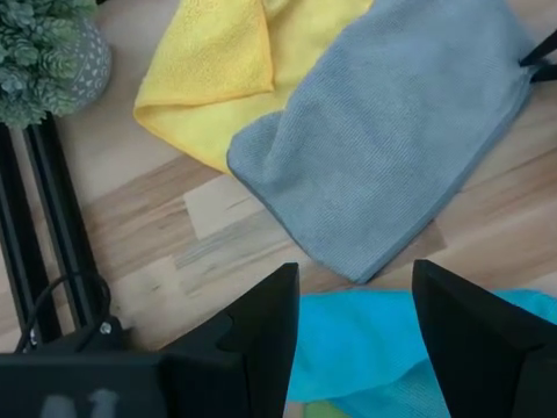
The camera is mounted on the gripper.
What depth would a depth sensor at the camera report for point (168, 59)? -> 34.4 cm
Looking at this photo, is point (106, 128) farther from the camera than point (462, 122)? -> Yep
From where this photo was taken, how far away is point (487, 230)? -> 25.5 cm
From the viewpoint of this shot, is point (110, 286) under 10 cm away? -> Nope
Next, the distance between point (487, 230) and point (340, 53). -> 16.9 cm
Does the gap between the lens and point (149, 298) exceed 16 cm? -> Yep
Let me know the depth of point (340, 53). -> 27.8 cm
